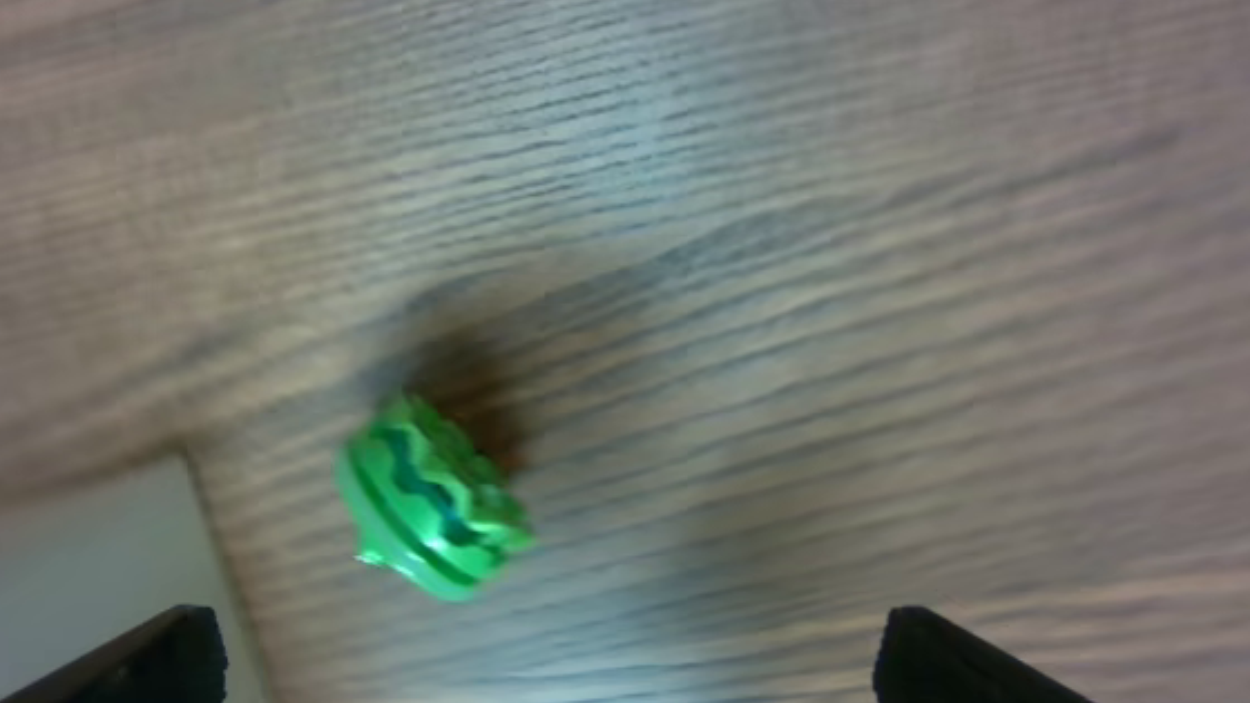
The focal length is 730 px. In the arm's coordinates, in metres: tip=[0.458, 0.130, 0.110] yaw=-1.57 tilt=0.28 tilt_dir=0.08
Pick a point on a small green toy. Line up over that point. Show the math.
Small green toy: at (438, 512)
Where the gripper would land: (548, 447)
Error right in the picture ≈ -0.023 m
Error up in the picture ≈ -0.004 m
Picture right, in the arm's axes = (cos(yaw), sin(yaw)) = (cos(-1.57), sin(-1.57)) = (0.001, -1.000)
Picture up, in the arm's axes = (-sin(yaw), cos(yaw)) = (1.000, 0.001)
Move = error right * picture right + error up * picture up = -0.023 * (0.001, -1.000) + (-0.004) * (1.000, 0.001) = (-0.004, 0.023) m
Goal = tip + move = (0.458, 0.130) + (-0.004, 0.023) = (0.454, 0.153) m
Distance to move = sqrt((-0.004)^2 + 0.023^2) = 0.023 m
Already lined up (within 0.02 m)? 0.023 >= 0.02, so no
